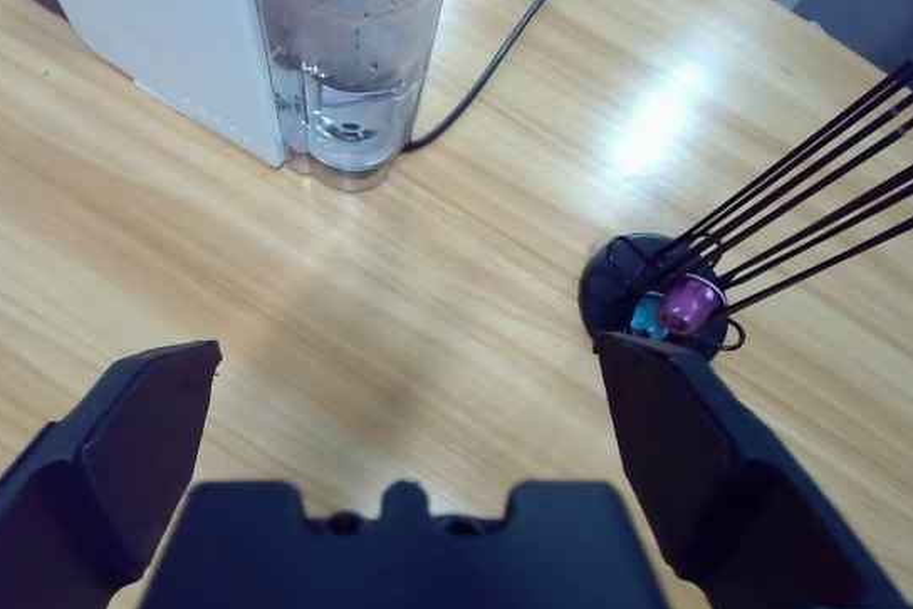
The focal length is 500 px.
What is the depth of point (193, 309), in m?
0.328
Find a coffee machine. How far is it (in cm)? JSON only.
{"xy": [287, 46], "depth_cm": 24.8}
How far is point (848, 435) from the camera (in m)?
0.362
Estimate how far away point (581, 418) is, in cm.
34.1
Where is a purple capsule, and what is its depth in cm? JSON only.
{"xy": [695, 297], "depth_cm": 28.2}
